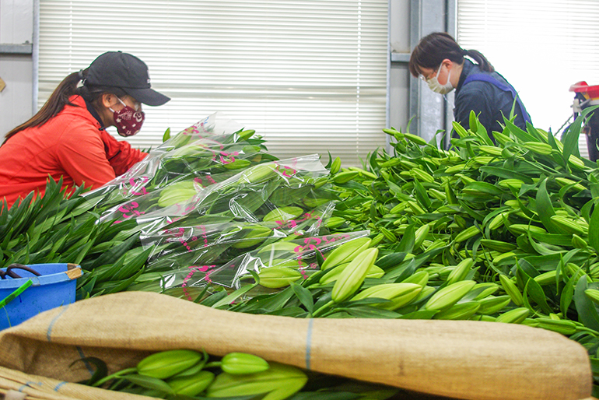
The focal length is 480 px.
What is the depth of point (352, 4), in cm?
230.6
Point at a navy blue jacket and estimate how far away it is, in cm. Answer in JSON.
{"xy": [484, 100], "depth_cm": 171.3}
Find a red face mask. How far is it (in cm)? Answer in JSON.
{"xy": [127, 120], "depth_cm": 139.7}
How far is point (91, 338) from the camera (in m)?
0.571
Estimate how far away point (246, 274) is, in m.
0.686
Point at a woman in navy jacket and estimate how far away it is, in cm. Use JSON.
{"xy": [466, 82], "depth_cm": 180.8}
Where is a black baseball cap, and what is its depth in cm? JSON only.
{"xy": [124, 77], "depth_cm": 134.7}
